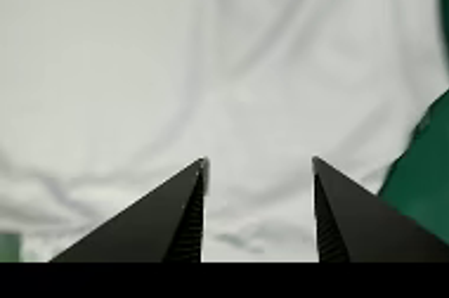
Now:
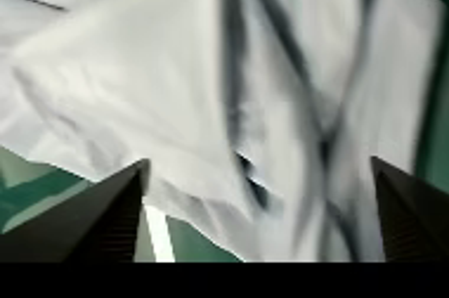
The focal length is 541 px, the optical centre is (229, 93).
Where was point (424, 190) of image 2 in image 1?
on the gripper
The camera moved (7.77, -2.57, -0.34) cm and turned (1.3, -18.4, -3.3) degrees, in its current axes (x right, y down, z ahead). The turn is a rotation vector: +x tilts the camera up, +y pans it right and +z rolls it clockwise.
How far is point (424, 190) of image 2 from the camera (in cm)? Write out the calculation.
Same point in image 1: it moves with the camera, so can't triangulate
Depth by eye ≈ 13.8 cm
